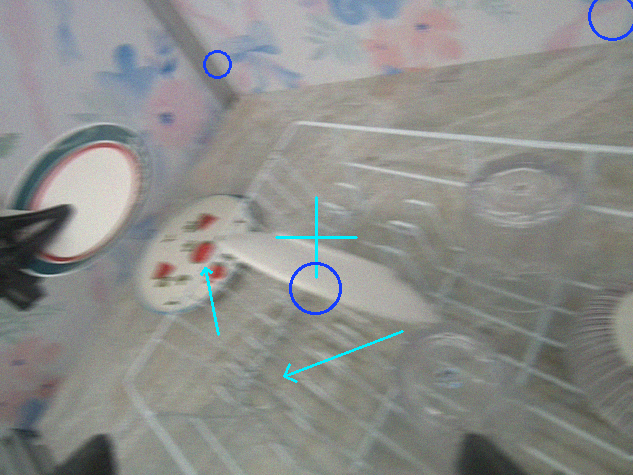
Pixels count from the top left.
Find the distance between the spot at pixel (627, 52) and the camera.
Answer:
The picture puts the spot at pixel (627, 52) at a depth of 16.8 inches.
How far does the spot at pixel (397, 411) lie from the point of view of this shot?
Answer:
The camera's distance to the spot at pixel (397, 411) comes out to 13.1 inches.
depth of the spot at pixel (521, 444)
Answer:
Measured from the camera, the spot at pixel (521, 444) is 11.0 inches away.
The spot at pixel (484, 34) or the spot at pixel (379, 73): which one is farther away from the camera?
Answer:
Looking at the spot at pixel (484, 34) and the spot at pixel (379, 73), the one further back is the spot at pixel (379, 73).
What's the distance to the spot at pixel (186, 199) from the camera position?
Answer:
The estimated depth of the spot at pixel (186, 199) from the camera is 27.1 inches.
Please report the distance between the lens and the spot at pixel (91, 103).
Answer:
The depth of the spot at pixel (91, 103) is 24.1 inches.
